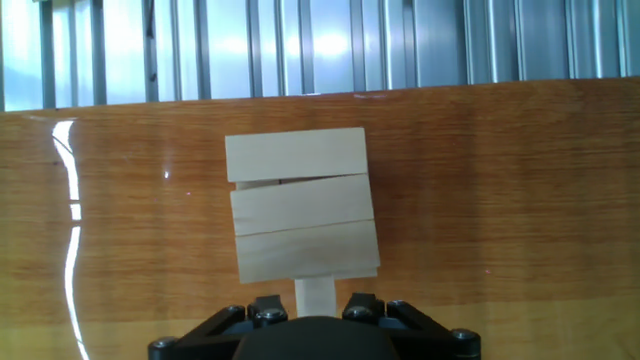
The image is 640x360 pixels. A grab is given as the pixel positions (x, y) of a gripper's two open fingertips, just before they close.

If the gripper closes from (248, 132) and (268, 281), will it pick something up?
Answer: Yes

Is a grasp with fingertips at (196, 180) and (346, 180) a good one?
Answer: No

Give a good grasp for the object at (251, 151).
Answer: [[230, 211], [379, 200]]

